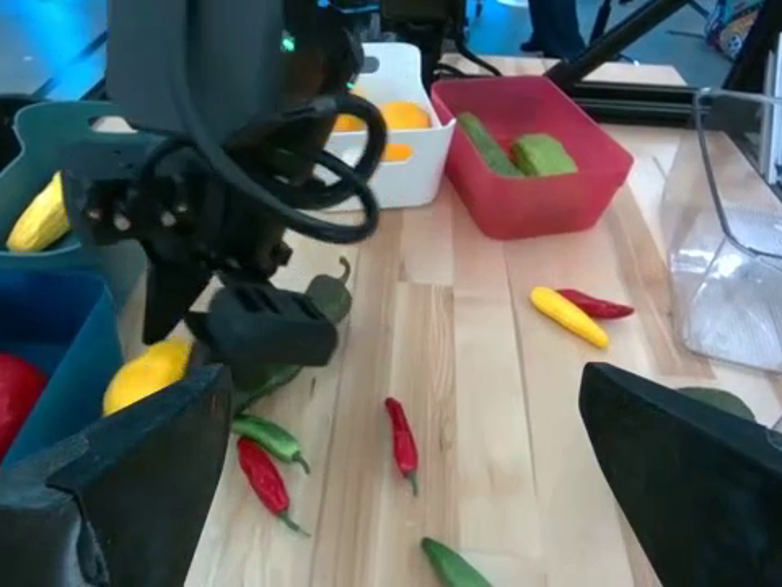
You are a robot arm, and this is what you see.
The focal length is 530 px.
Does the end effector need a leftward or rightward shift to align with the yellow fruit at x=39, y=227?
left
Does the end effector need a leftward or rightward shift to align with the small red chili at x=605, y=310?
right
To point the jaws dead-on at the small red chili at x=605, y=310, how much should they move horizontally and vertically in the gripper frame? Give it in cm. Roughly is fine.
17 to the right, 8 down
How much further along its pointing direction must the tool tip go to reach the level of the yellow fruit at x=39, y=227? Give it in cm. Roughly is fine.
32
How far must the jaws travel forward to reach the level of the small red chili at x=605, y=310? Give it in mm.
266
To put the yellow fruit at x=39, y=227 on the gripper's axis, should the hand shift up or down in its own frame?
down
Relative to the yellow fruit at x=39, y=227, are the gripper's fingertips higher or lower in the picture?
lower
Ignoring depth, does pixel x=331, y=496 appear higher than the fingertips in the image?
no
